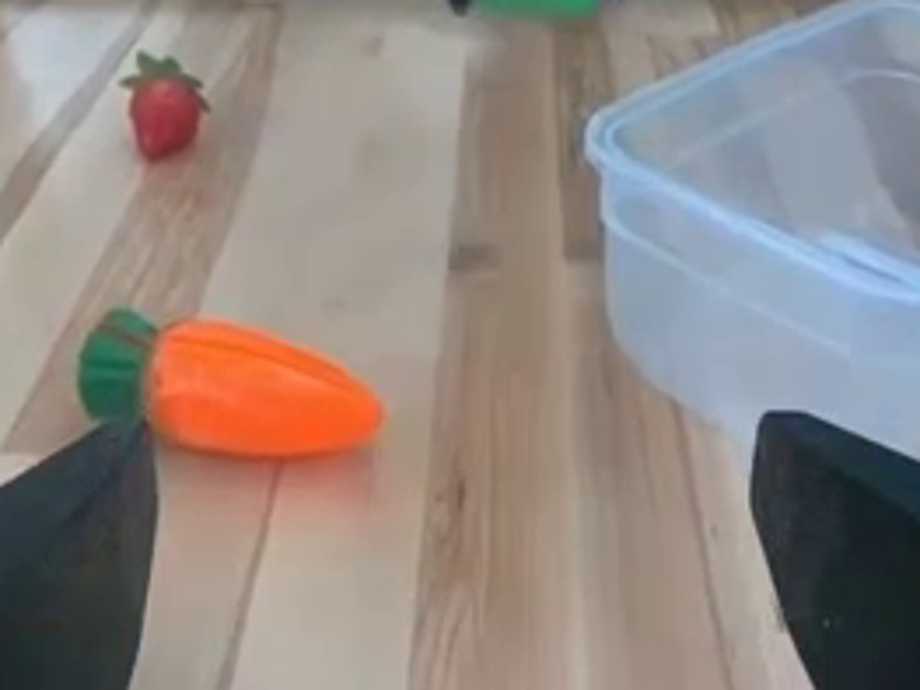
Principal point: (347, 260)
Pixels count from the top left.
Prompt: In the camera's frame, with x right, y down, z forward, what is the (x, y, z) position of the orange carrot in cm?
Response: (-3.0, 3.8, 32.9)

